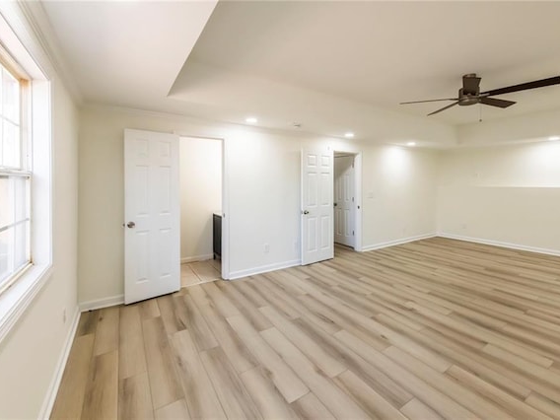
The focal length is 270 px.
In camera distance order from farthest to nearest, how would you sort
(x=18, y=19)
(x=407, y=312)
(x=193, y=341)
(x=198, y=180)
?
(x=198, y=180) → (x=407, y=312) → (x=193, y=341) → (x=18, y=19)

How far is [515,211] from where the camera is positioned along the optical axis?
5.69 meters

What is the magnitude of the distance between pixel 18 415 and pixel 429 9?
3.43 m

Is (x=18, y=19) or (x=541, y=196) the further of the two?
(x=541, y=196)

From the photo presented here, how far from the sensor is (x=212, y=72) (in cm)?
301

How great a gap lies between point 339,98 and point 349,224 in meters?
2.87

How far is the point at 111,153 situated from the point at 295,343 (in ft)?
9.51

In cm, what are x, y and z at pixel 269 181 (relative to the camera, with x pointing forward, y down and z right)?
(433, -45, -16)

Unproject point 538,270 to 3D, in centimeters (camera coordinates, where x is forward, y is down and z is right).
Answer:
(423, 98, 418)

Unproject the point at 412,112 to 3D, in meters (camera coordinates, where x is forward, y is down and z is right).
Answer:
(4.80, -1.76, 2.40)

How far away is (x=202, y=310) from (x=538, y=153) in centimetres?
709

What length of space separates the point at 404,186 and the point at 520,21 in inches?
172

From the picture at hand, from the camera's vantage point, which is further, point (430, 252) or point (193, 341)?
point (430, 252)

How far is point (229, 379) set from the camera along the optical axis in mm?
1935

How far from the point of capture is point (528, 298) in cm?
320

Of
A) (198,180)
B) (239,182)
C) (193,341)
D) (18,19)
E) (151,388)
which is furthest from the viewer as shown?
(198,180)

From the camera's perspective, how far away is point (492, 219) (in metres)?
6.03

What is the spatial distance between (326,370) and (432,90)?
366cm

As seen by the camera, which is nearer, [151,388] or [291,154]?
[151,388]

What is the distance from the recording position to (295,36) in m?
2.35

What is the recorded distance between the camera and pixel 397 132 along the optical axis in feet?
15.9

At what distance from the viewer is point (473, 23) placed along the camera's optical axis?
2142mm

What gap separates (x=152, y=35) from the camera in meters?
1.73
